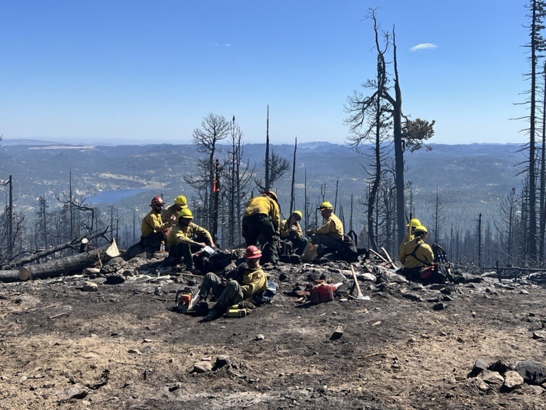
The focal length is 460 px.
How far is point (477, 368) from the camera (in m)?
5.746
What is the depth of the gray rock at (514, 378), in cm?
534.8
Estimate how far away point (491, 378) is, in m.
5.500
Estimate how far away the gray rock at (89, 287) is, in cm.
1032.8
